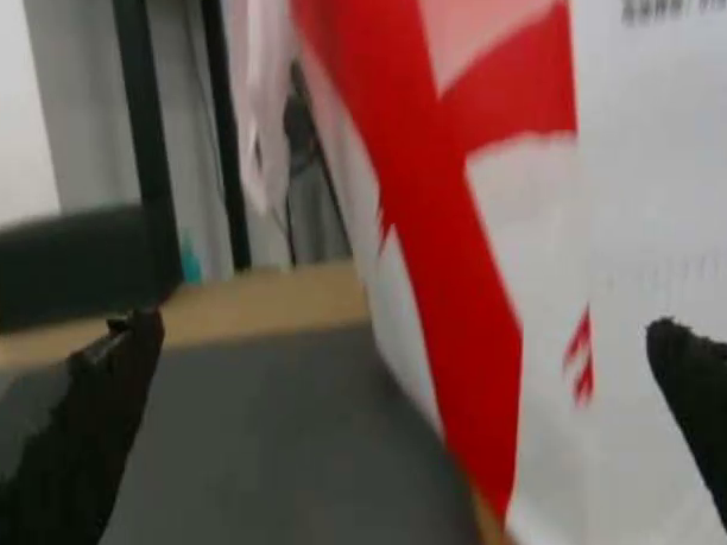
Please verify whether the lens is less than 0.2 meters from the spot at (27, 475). Yes
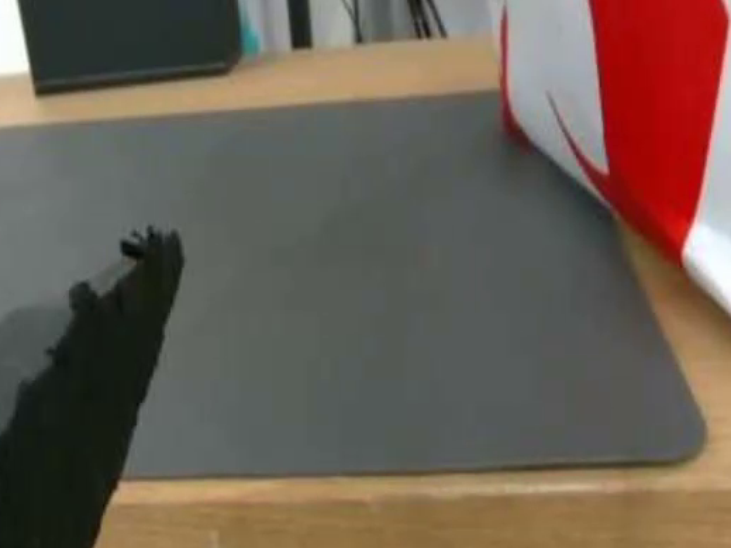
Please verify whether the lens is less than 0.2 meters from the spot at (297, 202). No
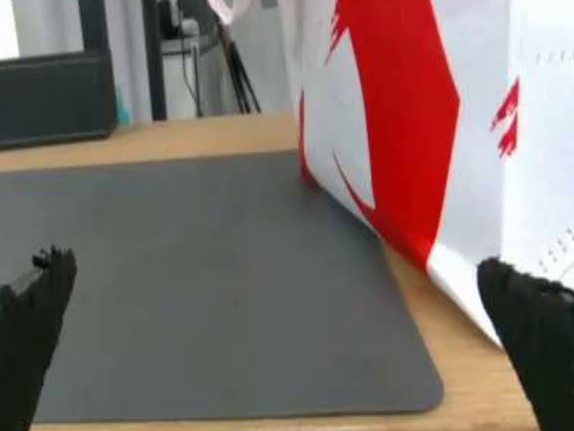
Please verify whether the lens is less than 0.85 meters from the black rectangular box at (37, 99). Yes
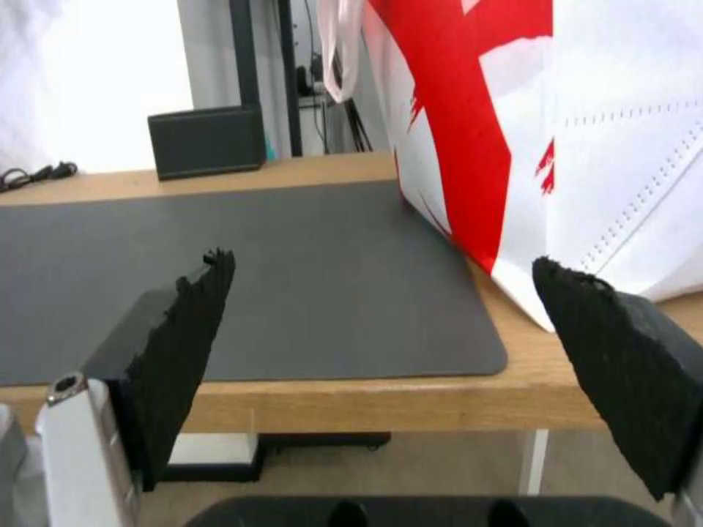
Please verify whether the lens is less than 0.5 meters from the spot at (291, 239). Yes
